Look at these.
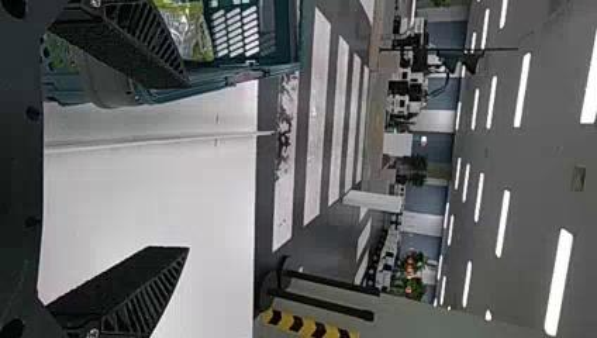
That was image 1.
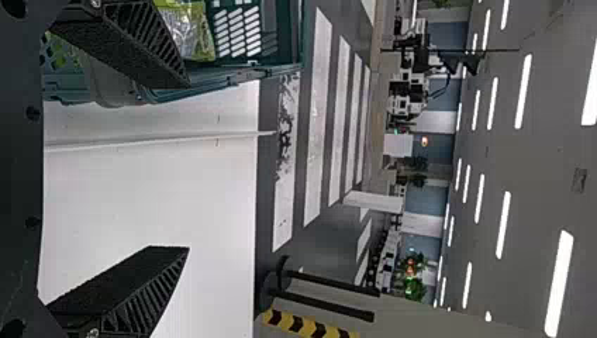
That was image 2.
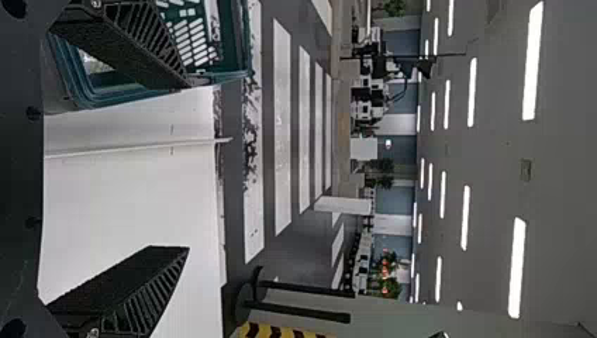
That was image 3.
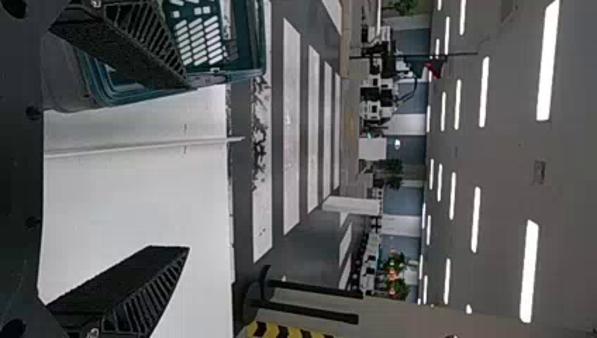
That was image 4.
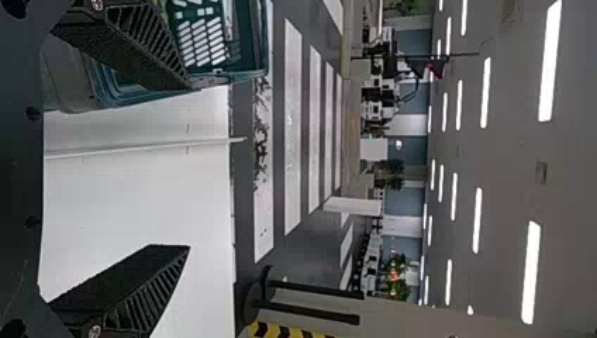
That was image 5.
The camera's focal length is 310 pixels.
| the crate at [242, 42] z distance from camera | 0.45 meters |
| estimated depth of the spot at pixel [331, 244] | 5.81 meters |
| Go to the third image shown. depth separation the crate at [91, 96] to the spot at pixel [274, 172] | 3.00 meters |
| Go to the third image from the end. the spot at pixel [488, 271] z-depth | 4.62 meters |
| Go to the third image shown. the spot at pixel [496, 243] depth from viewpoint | 4.33 meters |
